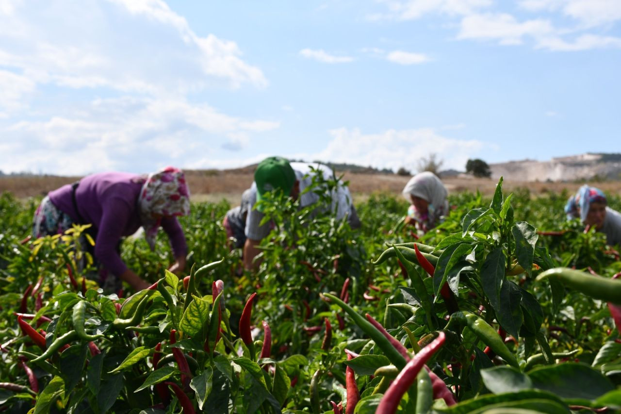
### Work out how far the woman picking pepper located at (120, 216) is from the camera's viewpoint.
335 cm

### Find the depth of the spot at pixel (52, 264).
226 cm

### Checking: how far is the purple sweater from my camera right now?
332 cm

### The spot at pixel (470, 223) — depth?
122 cm

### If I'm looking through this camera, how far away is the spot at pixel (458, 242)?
119 cm

